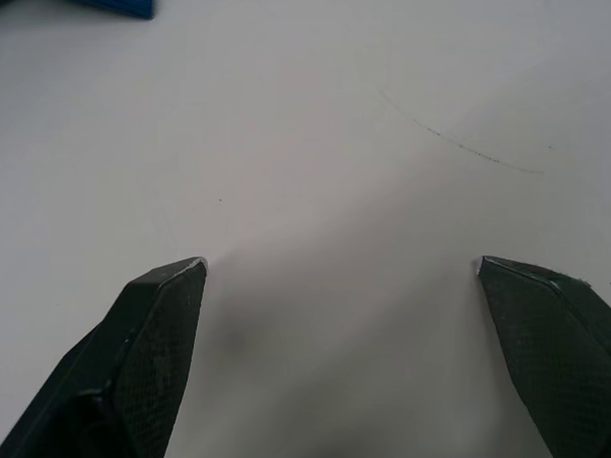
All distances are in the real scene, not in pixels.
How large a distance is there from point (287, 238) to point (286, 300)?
0.02 m

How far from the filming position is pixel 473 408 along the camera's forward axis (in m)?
0.09

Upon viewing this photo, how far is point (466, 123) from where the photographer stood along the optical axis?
11.6 cm

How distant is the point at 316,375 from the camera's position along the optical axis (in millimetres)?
94

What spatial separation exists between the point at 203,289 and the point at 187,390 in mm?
24

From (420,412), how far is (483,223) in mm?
50

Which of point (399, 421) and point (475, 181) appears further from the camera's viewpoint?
point (475, 181)

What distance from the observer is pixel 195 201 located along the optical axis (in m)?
0.12

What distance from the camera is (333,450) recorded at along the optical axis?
0.09 metres

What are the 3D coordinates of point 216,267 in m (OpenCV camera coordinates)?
(-0.025, 0.010, 0.110)

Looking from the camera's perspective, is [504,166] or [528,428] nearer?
[528,428]

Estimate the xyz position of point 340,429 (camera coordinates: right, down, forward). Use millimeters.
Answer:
(8, 45, 89)

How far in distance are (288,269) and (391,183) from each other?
0.04 m

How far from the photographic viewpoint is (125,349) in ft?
0.20

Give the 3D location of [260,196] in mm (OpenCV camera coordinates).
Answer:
(-13, -9, 116)

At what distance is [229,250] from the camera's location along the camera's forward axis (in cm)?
11.1

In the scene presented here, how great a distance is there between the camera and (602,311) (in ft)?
0.21

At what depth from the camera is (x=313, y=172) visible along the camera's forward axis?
11.7 centimetres

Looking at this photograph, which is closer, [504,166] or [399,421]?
[399,421]

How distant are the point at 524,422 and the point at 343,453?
4.0cm

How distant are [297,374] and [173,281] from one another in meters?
0.04
